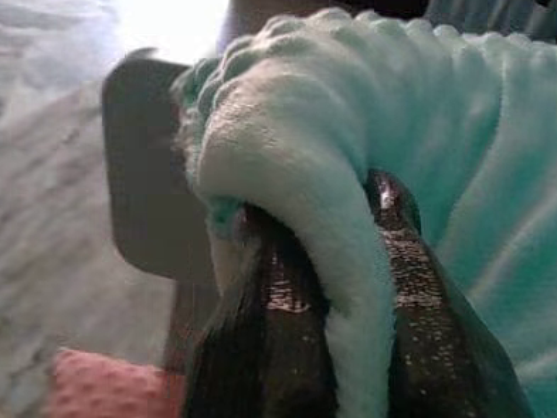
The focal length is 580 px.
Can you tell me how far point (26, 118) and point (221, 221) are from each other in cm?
130.2

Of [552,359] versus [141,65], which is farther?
[141,65]

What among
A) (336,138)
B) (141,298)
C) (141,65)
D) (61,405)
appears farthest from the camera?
(141,298)

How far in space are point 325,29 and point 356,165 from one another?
5.0 cm

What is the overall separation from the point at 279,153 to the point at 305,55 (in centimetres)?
4.0

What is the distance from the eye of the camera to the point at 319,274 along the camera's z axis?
2.63 inches

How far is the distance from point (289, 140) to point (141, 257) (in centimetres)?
40.5

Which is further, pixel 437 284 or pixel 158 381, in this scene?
pixel 158 381

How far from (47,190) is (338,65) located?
1.121 m

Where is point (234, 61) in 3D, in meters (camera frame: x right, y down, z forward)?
(-0.009, -0.032, 0.123)

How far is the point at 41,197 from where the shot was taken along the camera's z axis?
111.5 cm

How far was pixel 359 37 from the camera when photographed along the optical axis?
12.3 centimetres

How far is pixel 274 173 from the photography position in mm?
74

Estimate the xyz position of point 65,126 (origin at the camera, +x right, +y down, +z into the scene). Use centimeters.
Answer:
(-46.1, -17.8, 125.4)

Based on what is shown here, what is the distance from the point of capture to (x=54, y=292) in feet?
3.244

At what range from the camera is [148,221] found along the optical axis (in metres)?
0.437

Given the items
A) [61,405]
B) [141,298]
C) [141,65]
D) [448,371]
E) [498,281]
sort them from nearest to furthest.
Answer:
[448,371] < [498,281] < [141,65] < [61,405] < [141,298]

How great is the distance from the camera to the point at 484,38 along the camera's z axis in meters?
0.150

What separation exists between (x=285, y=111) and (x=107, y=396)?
488 mm

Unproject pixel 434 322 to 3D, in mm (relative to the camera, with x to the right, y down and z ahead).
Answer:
(16, 12, 61)

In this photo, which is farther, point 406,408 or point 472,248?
point 472,248

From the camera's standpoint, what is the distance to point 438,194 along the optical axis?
11.9 cm

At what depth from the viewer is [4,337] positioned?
925mm
